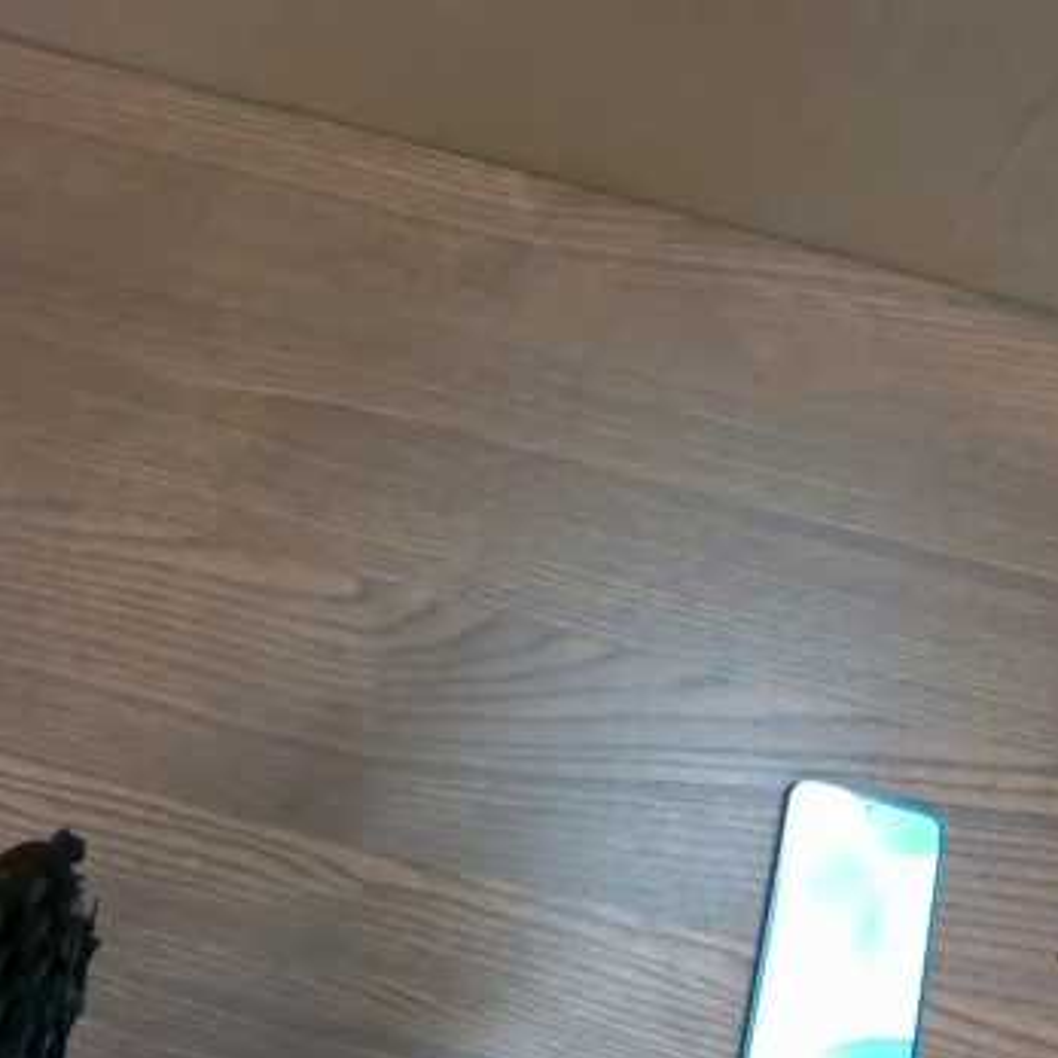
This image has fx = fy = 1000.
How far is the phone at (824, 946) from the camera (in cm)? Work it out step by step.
Real span: about 7.6 cm
Endpoints: (763, 936), (925, 964)
Apparent span = sqrt((925 - 763)^2 + (964 - 936)^2) = 164 px
Depth = focal length * real span / apparent span = 1000 * 7.6 / 164 = 46.3 cm
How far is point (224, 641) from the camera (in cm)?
47.4
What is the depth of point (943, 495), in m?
0.53
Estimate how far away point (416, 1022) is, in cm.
43.2
